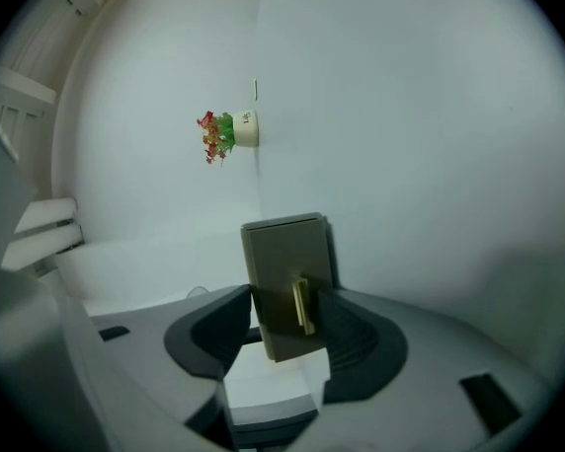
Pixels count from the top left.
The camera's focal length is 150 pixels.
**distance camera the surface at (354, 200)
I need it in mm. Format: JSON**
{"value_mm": 84}

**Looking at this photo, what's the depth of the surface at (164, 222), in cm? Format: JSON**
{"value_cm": 72}

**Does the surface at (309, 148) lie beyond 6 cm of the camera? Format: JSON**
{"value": true}

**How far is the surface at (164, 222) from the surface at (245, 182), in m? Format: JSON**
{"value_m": 0.53}

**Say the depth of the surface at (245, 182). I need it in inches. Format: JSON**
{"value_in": 30}

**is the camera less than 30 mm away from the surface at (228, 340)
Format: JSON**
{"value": false}

